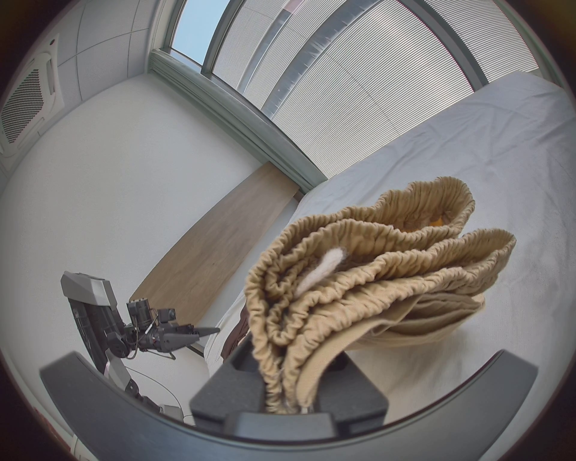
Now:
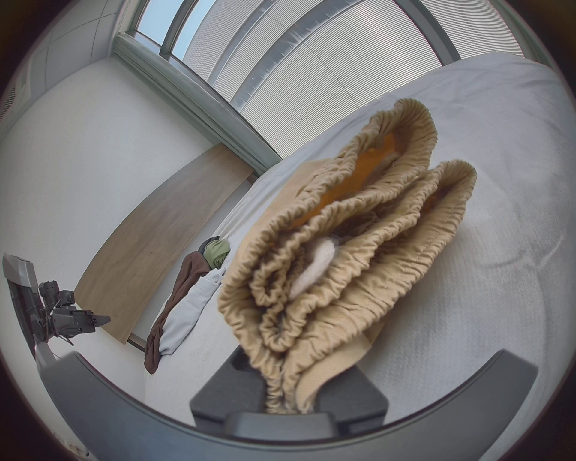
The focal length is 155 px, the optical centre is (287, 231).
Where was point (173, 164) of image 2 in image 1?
[227, 182]
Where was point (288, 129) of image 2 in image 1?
[333, 150]
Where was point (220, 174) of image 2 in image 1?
[270, 192]
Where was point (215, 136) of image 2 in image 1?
[263, 155]
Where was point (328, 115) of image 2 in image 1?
[371, 138]
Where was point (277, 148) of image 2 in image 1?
[319, 165]
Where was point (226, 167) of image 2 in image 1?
[275, 184]
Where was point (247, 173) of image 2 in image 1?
[294, 190]
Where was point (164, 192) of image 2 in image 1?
[223, 209]
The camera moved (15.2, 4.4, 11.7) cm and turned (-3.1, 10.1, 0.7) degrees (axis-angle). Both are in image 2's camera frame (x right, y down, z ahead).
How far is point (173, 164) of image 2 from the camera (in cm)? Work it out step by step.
In image 1: (227, 182)
Lens distortion: too large to triangulate
Depth by eye ≈ 92.1 cm
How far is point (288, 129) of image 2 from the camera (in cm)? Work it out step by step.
In image 1: (333, 150)
Lens distortion: too large to triangulate
Depth by eye ≈ 102.5 cm
